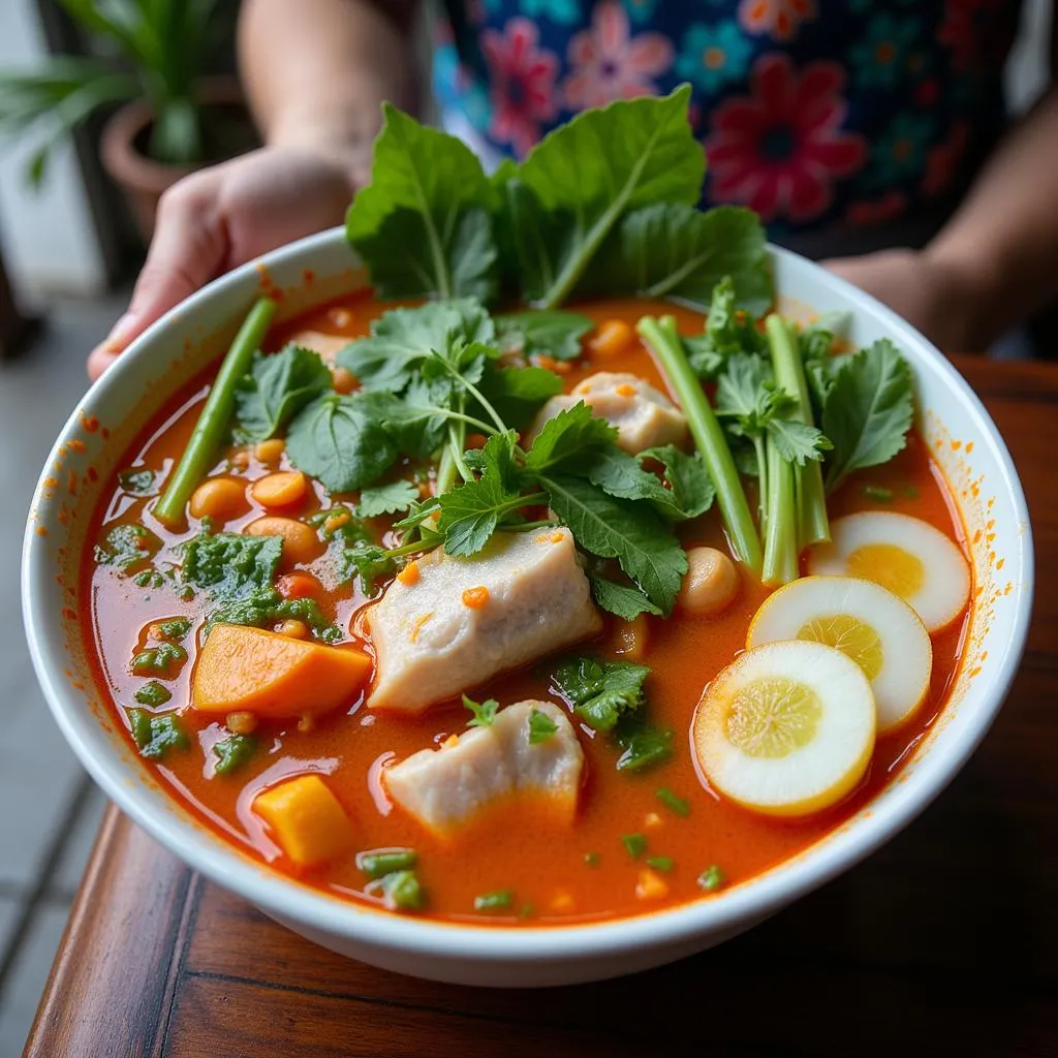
### The chickpea at (291, 537) and the fish chunk at (477, 617): which is the larger item?
The fish chunk.

### how long is the orange carrot chunk at (274, 673)
(in mm) A rough figure will do.
Approximately 42mm.

### How far away does the chickpea at (291, 537) sit from the point where this was shot, in mm? A rough figure will do.
Approximately 444mm.

### How far off is the orange carrot chunk at (274, 673) from whoever took this picture, in mm? A rough figure will do.
Approximately 403mm.

### Planning a pinch grasp on the fish chunk at (477, 617): how wide is it, in mm? A rough figure will do.
Approximately 34mm.

### Set the gripper width for the chickpea at (291, 537): how wide is it, in mm? A rough figure will do.
Approximately 12mm.

### Looking at this photo, what's the depth of the fish chunk at (477, 617), in mm? A rough figure will do.
Approximately 412mm.

### what's the real distance the orange carrot chunk at (274, 673) to the fish chunk at (477, 617)
(in mm) A rough figure will do.
Approximately 51mm.

